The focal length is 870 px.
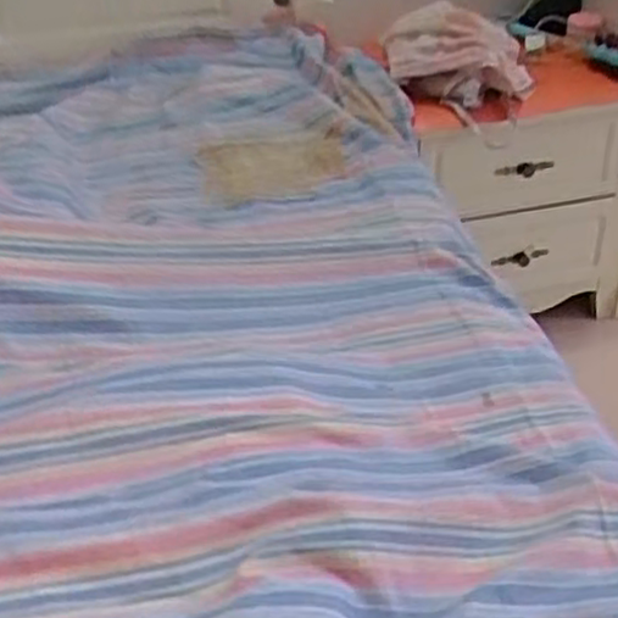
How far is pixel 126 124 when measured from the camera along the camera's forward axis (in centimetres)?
143.7

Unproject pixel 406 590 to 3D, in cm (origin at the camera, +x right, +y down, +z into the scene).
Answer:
(7.6, 21.9, 66.9)

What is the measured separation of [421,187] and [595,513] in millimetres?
609

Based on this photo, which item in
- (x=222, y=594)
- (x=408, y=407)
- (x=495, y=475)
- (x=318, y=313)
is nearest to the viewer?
(x=222, y=594)

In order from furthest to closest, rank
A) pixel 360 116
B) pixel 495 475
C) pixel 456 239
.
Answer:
pixel 360 116, pixel 456 239, pixel 495 475

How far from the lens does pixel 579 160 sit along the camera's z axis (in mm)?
1599

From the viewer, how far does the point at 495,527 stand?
0.72m

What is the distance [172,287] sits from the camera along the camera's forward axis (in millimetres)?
989

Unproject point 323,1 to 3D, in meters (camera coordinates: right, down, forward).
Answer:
(0.028, -0.565, 1.638)

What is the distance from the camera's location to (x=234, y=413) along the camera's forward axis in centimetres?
78.3

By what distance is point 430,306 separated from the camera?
1.01 m

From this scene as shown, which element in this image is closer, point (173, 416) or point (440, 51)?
point (173, 416)

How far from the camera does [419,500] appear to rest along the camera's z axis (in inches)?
28.46

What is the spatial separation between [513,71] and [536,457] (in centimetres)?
91.0

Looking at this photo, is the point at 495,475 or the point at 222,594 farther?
the point at 495,475

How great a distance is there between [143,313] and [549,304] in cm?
103.3

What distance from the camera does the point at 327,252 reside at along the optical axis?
1093mm

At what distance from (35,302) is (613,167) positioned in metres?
1.15

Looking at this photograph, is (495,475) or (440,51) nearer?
(495,475)

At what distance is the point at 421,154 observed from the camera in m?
1.46

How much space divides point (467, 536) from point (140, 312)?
0.43 metres

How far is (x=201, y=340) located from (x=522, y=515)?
380 millimetres

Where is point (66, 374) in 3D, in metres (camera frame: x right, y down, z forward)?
(-0.229, 0.063, 0.837)
